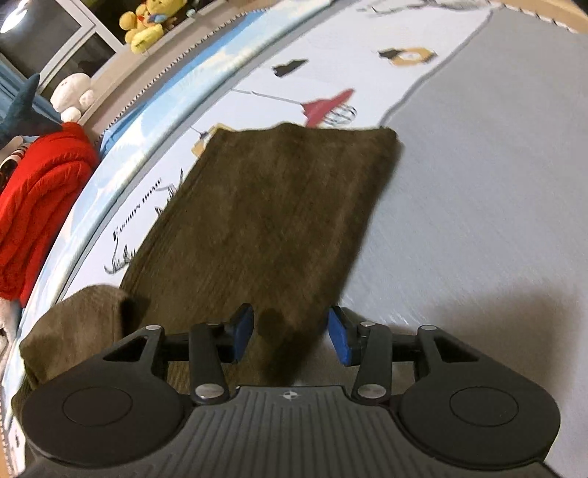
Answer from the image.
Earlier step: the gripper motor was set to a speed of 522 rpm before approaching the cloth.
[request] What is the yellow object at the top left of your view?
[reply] It looks like a yellow soft toy.
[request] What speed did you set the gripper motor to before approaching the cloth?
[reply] I set it to 522 rpm.
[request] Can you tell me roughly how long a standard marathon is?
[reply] A standard marathon is about 42.2 kilometres long.
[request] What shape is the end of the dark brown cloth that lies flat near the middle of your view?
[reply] It is roughly rectangular, with a rounded corner.
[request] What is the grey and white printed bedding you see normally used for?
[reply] It is normally used to cover a bed.
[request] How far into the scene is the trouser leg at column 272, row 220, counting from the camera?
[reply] 7.9 in
